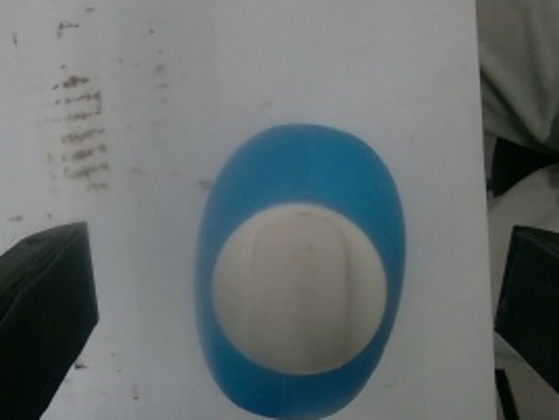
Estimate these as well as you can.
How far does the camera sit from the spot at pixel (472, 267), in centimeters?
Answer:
The spot at pixel (472, 267) is at a depth of 27.2 centimeters.
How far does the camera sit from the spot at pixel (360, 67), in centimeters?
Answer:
The spot at pixel (360, 67) is at a depth of 26.5 centimeters.
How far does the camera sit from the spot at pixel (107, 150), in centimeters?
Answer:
The spot at pixel (107, 150) is at a depth of 27.2 centimeters.
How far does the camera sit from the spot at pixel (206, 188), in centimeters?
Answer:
The spot at pixel (206, 188) is at a depth of 27.2 centimeters.
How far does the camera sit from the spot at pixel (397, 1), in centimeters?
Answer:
The spot at pixel (397, 1) is at a depth of 26.2 centimeters.
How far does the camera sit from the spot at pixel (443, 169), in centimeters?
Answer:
The spot at pixel (443, 169) is at a depth of 26.9 centimeters.
